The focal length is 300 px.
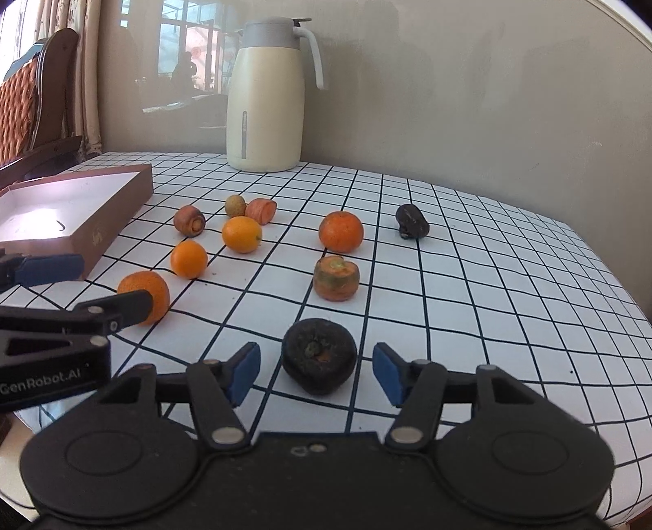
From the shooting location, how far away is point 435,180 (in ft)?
1.779

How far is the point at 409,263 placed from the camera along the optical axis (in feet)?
0.940

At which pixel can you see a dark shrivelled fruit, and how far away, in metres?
(319,356), 0.158 metres

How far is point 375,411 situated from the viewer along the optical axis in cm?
15.4

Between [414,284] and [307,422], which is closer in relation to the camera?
[307,422]

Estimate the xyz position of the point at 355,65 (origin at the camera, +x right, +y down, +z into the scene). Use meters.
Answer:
(0.068, -0.388, 0.457)

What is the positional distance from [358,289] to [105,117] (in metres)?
0.846

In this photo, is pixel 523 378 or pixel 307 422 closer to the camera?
pixel 307 422

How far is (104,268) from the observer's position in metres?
0.234

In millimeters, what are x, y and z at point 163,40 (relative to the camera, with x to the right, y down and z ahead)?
(-360, -545, 472)

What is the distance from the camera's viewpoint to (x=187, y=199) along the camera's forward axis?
0.372 metres

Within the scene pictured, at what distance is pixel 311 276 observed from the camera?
0.837 ft

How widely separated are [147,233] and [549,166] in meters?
0.698

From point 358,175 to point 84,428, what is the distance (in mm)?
530

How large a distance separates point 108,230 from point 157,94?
50.9cm

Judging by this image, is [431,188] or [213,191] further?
[431,188]

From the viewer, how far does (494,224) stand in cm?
40.7

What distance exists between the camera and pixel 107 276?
0.226 metres
